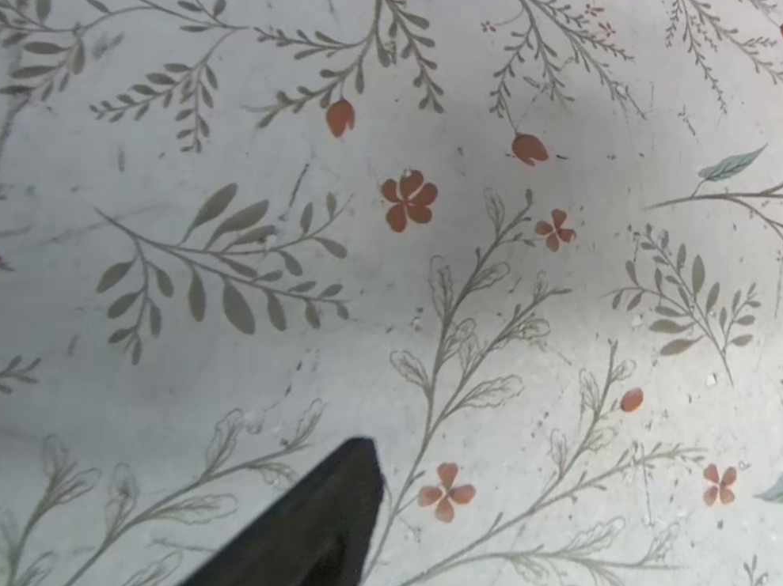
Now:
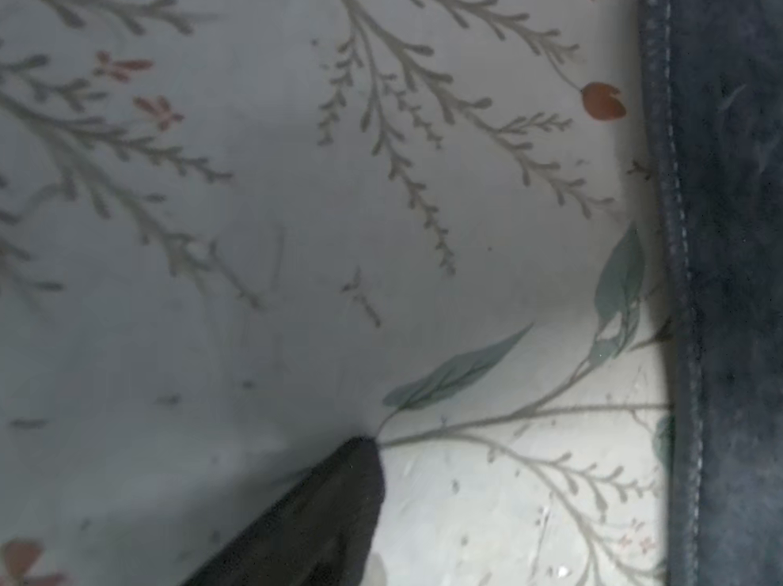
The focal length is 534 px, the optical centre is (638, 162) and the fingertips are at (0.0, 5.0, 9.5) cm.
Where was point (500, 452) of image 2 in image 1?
[755, 213]
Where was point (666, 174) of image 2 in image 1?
out of view
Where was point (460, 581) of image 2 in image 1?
[740, 282]
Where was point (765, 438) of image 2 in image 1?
out of view
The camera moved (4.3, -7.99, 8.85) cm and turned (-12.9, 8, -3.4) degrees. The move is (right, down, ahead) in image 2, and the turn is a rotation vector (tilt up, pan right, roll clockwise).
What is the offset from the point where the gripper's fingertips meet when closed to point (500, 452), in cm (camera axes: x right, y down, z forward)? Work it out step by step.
Match in image 1: (755, 213)
Lens distortion: small
Without the rotation = (755, 213) rotated by (12.9, -8, 3.4) degrees = (679, 97)
Shift in y = 97 - 452 = -355 px
Pixels from centre = 97 - 162 = -65 px
Depth = (focal length · move down - pixels from centre · move ahead) / shift = (534 · (-7.99) - (-65) · 8.85) / (-355) = (-4266.66 - (-575.25)) / (-355) = -3691.41 / (-355) = 10.4 cm
Right of the camera ≈ -2.7 cm
Down from the camera ≈ 5.3 cm
Offset = (right, down, depth) - fingertips = (-2.7, 5.3, 10.4) - (0.0, 5.0, 9.5) = (-2.7, 0.3, 0.9) cm
If I closed now, would that point be between the fingertips? maybe
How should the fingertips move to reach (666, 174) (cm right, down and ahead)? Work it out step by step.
Match in image 1: out of view, so can't triangulate
Depth ≈ 10.8 cm
Right of the camera = (x - centre x) · depth / focal length = (666 - 638) · 10.8 / 534 = 0.6 cm
Down from the camera = (y - centre y) · depth / focal length = (174 - 162) · 10.8 / 534 = 0.2 cm
Offset = (right, down, depth) - fingertips = (0.6, 0.2, 10.8) - (0.0, 5.0, 9.5) = (0.6, -4.8, 1.3) cm
If I closed now, would that point be between the fingertips? no
